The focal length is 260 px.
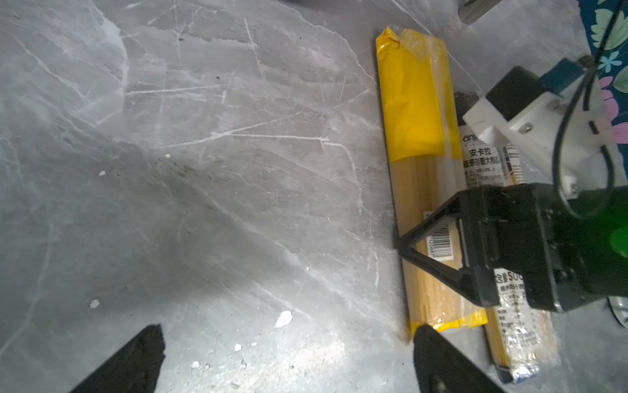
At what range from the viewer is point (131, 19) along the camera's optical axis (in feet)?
0.567

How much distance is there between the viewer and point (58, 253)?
137 mm

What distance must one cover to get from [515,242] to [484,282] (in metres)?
0.028

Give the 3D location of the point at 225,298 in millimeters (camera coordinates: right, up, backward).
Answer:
(-62, -66, -174)

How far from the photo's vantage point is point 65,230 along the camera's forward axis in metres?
0.140

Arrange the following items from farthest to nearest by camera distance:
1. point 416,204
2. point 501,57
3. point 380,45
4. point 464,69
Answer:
1. point 501,57
2. point 464,69
3. point 380,45
4. point 416,204

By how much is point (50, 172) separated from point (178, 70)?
103 mm

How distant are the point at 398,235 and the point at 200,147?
18.7 cm

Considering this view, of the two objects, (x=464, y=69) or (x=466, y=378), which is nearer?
(x=466, y=378)

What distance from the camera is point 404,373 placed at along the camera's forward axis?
9.00 inches

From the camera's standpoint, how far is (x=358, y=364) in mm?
211

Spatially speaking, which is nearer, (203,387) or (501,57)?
(203,387)

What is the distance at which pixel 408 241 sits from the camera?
8.78 inches

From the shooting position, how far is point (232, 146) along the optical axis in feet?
0.629

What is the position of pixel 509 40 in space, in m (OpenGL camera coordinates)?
(0.276, 0.208, -0.392)

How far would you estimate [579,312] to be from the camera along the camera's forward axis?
1.166 feet

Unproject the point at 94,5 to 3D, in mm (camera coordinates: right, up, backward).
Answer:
(-153, 124, -163)

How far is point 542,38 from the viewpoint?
17.15 inches

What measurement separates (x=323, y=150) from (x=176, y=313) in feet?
0.525

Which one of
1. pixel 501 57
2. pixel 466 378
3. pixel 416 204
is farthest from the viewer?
pixel 501 57

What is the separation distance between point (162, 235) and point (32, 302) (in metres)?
0.072

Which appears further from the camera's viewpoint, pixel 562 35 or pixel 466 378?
pixel 562 35

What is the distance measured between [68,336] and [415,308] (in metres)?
0.241
